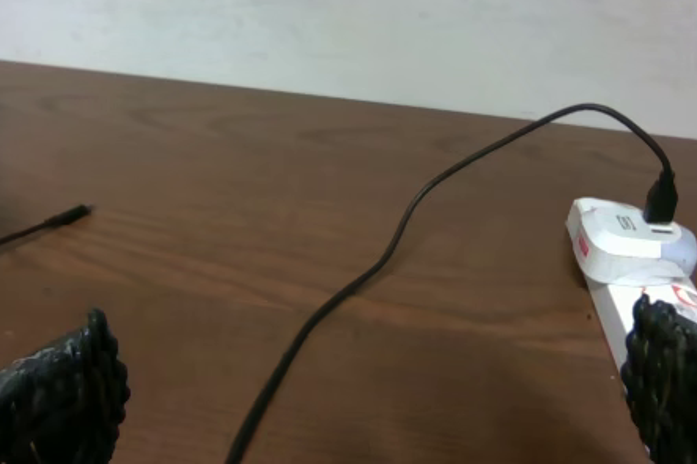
- Tell me how much farther the gripper must advance to line up with the white adapter at x=631, y=252. Use a full sentence.
- The forward distance from the fingertips along the gripper's axis to the white adapter at x=631, y=252 is 195 millimetres.
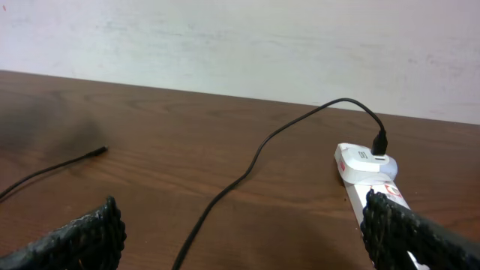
- Tell me how much farther the gripper must advance to line up with the white adapter at x=365, y=169. Use a full sentence.
- The forward distance from the fingertips along the gripper's axis to the white adapter at x=365, y=169 is 195 millimetres.
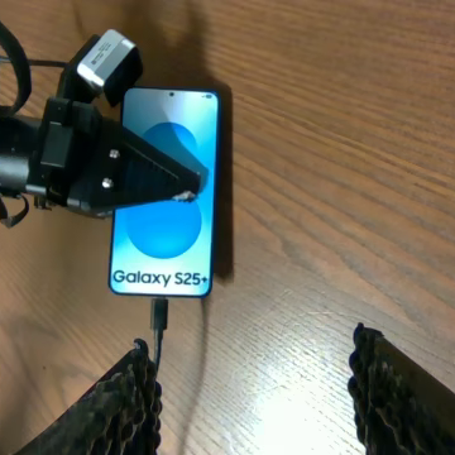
- Tell me how much farther the gripper must advance to line up with the phone. Use a full sentence.
- The forward distance from the fingertips along the gripper's axis to the phone is 189 millimetres.
